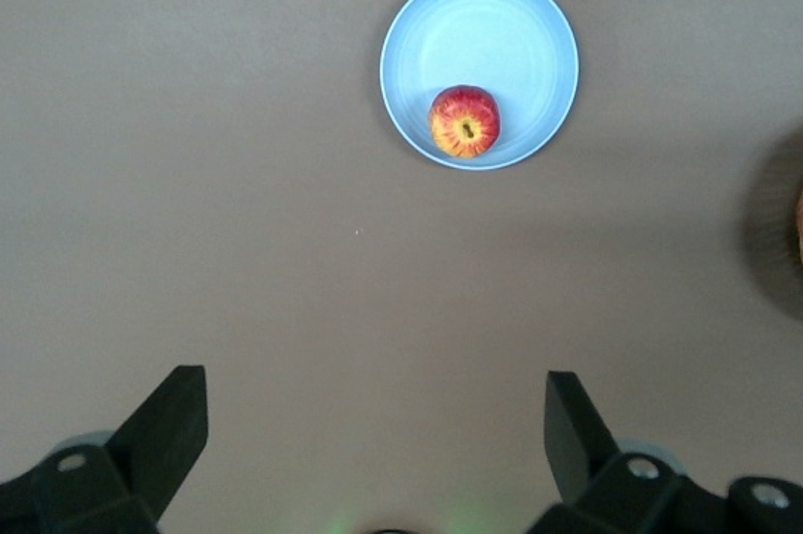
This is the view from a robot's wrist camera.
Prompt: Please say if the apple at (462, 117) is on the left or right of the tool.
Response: Right.

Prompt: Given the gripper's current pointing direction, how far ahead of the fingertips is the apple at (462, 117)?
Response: 16 in.

